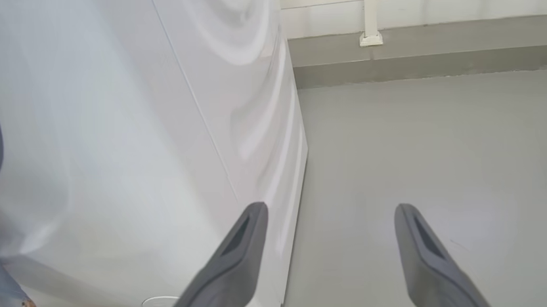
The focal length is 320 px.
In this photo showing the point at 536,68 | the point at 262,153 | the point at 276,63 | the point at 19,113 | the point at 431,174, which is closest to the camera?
the point at 19,113

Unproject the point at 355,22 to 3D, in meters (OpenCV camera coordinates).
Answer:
(0.284, -0.452, 1.135)

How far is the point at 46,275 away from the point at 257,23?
1.326ft

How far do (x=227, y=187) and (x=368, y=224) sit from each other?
0.355 m

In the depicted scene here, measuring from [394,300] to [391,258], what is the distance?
0.076 m

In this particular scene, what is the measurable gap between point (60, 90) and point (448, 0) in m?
1.223

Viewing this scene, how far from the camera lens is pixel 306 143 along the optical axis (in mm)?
804

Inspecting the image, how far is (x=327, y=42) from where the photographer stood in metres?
1.164

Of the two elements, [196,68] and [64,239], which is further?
[64,239]

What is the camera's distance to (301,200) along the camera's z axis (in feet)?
2.215

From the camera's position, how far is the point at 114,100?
224 mm

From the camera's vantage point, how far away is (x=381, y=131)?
80.8 centimetres

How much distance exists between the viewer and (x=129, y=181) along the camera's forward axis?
10.71 inches

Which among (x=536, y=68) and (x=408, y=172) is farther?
(x=536, y=68)

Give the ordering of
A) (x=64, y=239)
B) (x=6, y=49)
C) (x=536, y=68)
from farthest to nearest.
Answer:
(x=536, y=68), (x=64, y=239), (x=6, y=49)

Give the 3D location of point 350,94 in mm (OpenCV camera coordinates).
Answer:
(235, -182, 992)

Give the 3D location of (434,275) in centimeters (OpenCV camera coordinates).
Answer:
(3.9, 3.0, 7.2)

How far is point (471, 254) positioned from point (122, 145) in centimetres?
51.6

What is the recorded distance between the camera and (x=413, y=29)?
43.79 inches

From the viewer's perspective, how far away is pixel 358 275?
50.0 cm

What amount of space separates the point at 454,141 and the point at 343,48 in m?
0.525

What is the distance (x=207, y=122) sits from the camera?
11.36 inches

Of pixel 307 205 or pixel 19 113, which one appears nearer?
pixel 19 113
